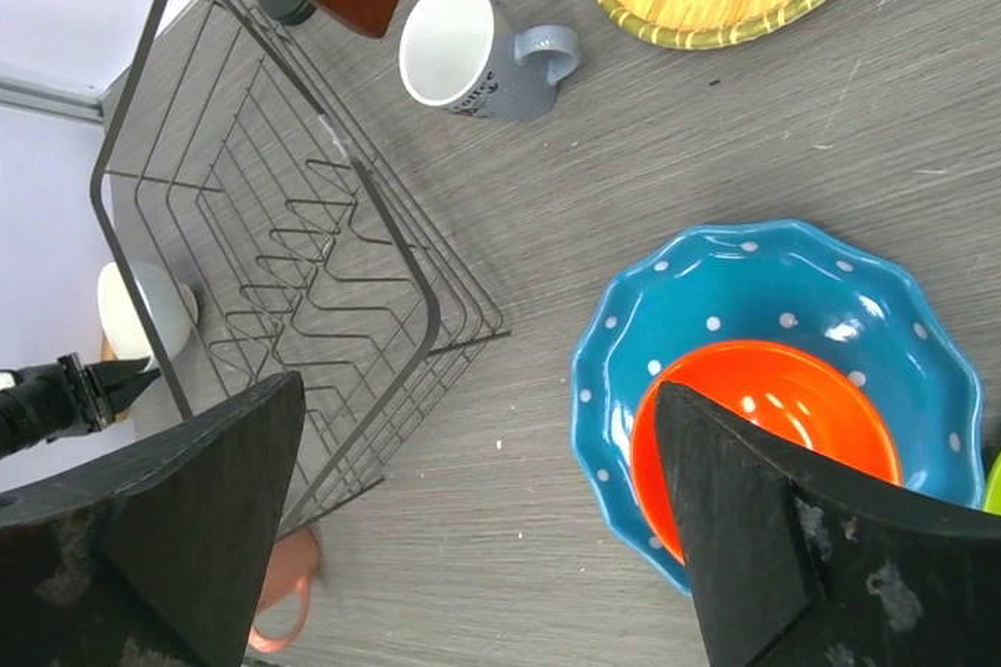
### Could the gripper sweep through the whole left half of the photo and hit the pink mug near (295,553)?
yes

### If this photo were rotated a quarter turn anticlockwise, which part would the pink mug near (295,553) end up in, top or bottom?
bottom

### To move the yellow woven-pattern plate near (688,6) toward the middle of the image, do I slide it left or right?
left

